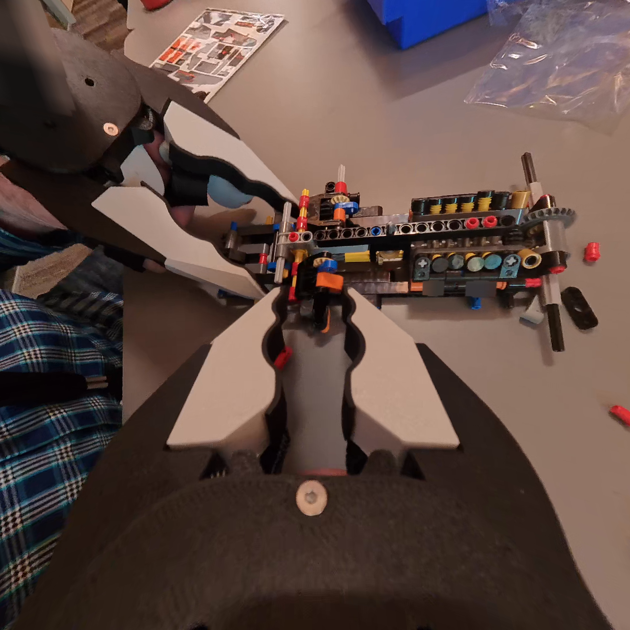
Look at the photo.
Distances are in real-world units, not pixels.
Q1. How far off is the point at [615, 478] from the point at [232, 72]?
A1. 0.448 m

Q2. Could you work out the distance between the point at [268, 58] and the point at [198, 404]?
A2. 0.376 m

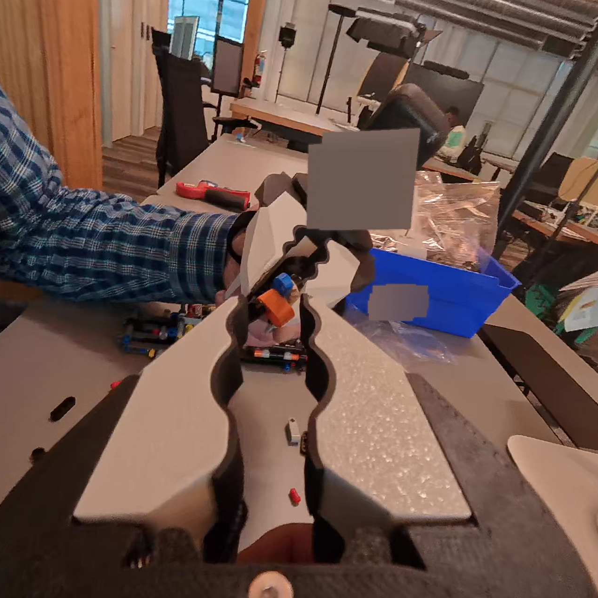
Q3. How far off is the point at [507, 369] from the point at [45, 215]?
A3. 0.597 m

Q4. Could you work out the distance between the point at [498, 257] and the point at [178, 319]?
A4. 3.394 m

